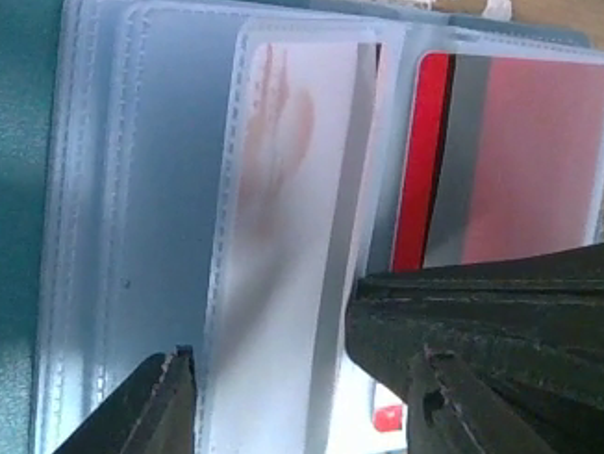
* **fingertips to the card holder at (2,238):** 45 mm
